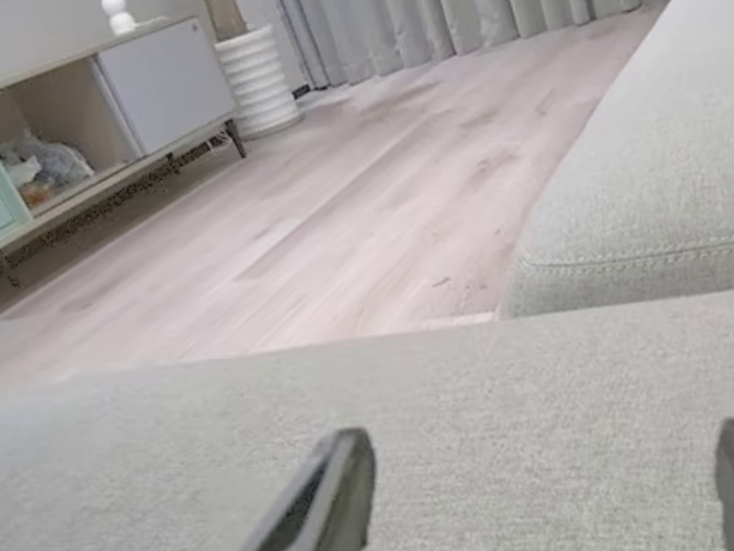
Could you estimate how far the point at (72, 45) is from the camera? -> 313.2 centimetres
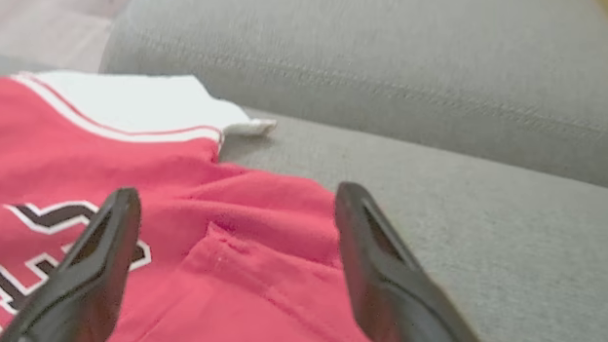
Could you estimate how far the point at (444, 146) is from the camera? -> 44.7 centimetres
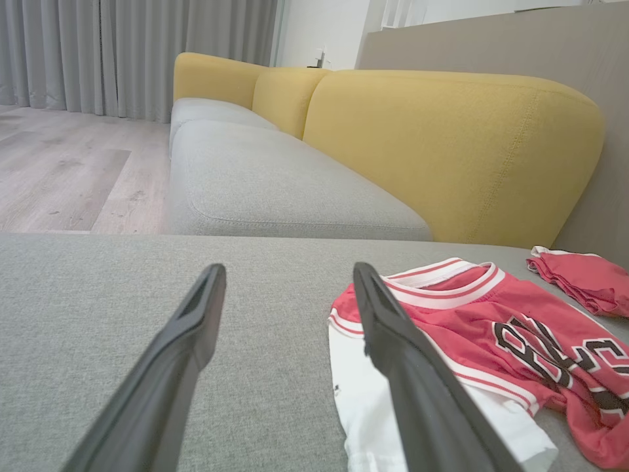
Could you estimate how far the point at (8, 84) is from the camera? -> 261.7 centimetres
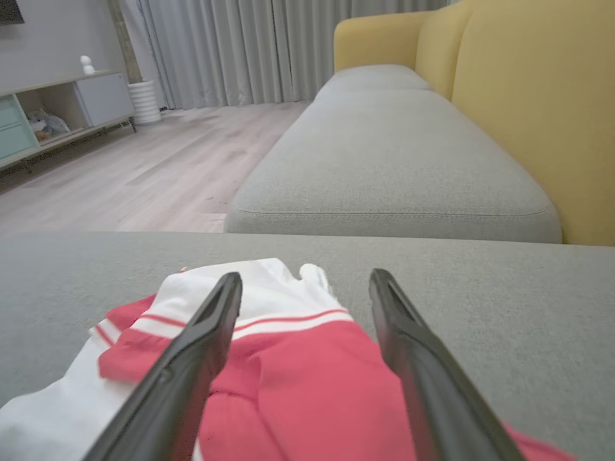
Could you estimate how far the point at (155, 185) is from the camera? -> 165.8 centimetres
